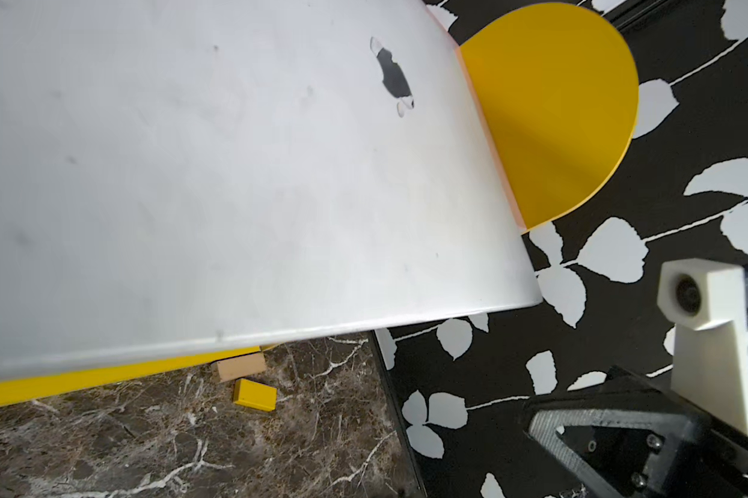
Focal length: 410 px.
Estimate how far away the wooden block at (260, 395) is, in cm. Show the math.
Physical size ≈ 6.0 cm
Edges: (233, 390), (276, 399)
Size in pixels = sqrt((276 - 233)^2 + (399 - 390)^2) = 44 px
Depth = focal length * physical size / size in pixels = 410 * 6.0 / 44 = 55.9 cm
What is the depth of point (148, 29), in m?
0.080
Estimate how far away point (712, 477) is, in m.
0.183
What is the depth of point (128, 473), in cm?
41.1
